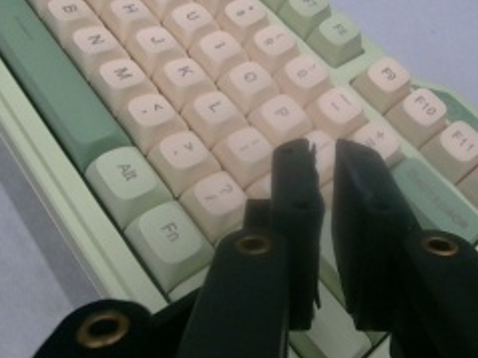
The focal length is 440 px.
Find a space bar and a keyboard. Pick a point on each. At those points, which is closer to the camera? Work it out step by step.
Space bar: at (85, 127), depth ≈ 13.6 cm
Keyboard: at (155, 55), depth ≈ 15.8 cm
Depths: 13.6 < 15.8
Closer to the camera: space bar
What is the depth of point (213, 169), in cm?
13.8
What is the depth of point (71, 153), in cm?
13.7
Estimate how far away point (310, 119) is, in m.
0.158
